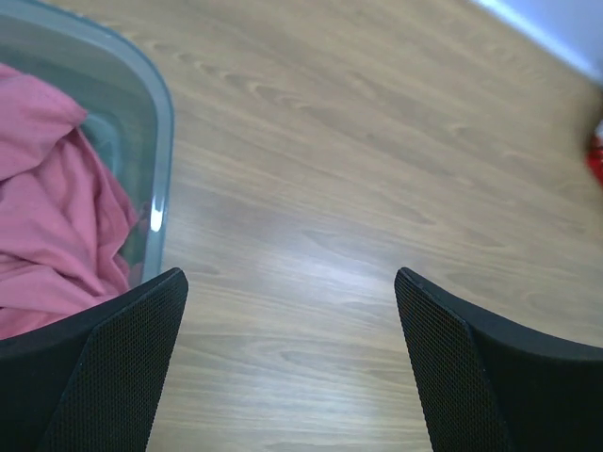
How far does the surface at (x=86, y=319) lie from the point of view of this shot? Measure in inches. 3.7 in
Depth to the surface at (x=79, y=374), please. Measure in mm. 81 mm
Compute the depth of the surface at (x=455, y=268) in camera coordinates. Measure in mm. 505 mm
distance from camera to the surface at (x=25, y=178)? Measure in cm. 27.8 cm
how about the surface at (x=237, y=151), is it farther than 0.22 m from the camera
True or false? True
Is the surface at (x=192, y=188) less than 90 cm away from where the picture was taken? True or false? True
